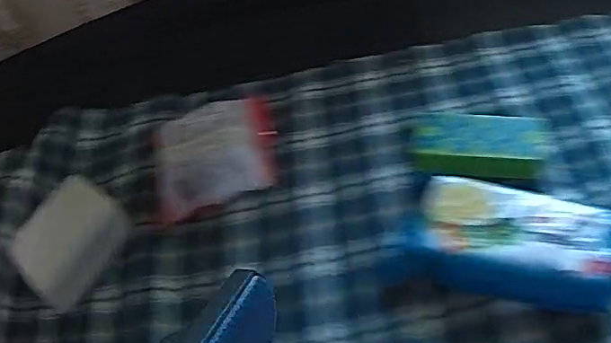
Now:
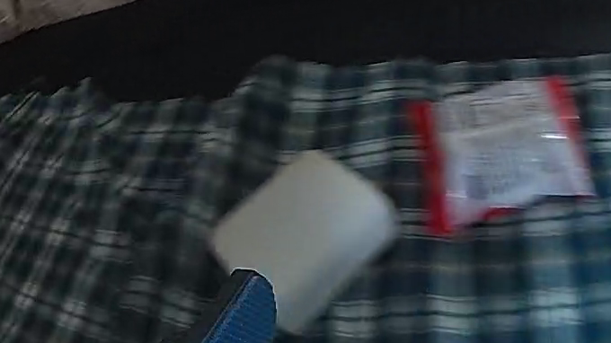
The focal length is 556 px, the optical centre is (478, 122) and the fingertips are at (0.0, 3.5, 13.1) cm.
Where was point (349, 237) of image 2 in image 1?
[97, 239]
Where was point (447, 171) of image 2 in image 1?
[164, 181]
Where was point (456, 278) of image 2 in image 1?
[174, 262]
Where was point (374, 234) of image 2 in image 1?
[116, 235]
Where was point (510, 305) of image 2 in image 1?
[209, 279]
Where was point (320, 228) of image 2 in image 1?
[77, 234]
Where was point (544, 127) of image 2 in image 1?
[231, 136]
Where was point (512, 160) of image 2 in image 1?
[209, 165]
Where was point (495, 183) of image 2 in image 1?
[198, 185]
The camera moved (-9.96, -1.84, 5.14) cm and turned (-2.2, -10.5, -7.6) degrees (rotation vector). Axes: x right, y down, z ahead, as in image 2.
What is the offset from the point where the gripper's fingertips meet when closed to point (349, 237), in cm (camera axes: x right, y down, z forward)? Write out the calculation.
Match in image 1: (97, 239)
Lens distortion: too large to triangulate
Depth ≈ 19.2 cm
Right of the camera ≈ -4.6 cm
Down from the camera ≈ 4.1 cm
Offset = (right, down, depth) − fingertips = (-4.6, 4.1, 19.2) − (0.0, 3.5, 13.1) = (-4.6, 0.6, 6.1) cm
Between the fingers? no
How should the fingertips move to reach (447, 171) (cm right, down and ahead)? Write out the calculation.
Match in image 1: (164, 181)
Lens distortion: too large to triangulate
Depth ≈ 21.6 cm
Right of the camera = (x − centre x) × depth / focal length = (447 − 478) × 21.6 / 556 = -1.2 cm
Down from the camera = (y − centre y) × depth / focal length = (171 − 122) × 21.6 / 556 = 1.9 cm
Offset = (right, down, depth) − fingertips = (-1.2, 1.9, 21.6) − (0.0, 3.5, 13.1) = (-1.2, -1.6, 8.5) cm
Between the fingers? no
